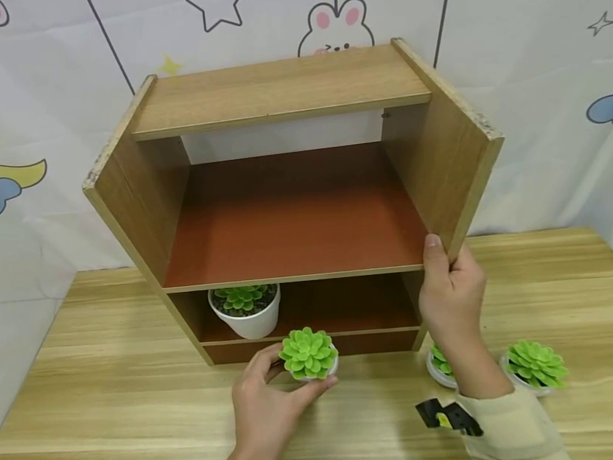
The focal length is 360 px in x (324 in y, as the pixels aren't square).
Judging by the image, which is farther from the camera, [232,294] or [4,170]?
[4,170]

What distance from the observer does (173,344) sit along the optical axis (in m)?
0.585

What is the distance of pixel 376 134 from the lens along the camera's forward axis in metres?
0.552

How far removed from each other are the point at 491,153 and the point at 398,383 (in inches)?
15.48

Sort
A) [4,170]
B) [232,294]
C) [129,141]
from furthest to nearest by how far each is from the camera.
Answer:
1. [4,170]
2. [232,294]
3. [129,141]

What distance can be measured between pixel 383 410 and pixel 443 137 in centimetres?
39.8

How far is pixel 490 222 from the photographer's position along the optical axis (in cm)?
71.8

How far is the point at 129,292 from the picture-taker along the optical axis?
2.204 ft

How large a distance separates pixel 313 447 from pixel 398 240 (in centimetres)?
31.5

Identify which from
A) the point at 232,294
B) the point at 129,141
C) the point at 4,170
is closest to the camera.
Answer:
the point at 129,141

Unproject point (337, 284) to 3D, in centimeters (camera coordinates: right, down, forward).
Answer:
(5.1, 10.2, 62.4)

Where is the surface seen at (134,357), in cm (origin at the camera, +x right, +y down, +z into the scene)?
(-28.2, 23.4, 57.0)

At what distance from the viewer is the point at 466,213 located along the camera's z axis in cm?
33.5

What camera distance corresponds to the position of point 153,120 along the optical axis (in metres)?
0.361

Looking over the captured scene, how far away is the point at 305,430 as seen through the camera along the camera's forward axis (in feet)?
1.607

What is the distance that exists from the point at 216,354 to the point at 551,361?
434 millimetres

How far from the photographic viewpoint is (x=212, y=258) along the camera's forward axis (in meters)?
0.411

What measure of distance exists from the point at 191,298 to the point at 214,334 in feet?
0.236

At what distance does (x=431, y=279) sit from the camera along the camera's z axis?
381mm

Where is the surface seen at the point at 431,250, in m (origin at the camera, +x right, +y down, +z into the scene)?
(0.125, 0.023, 0.384)

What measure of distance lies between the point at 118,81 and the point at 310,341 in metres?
0.441
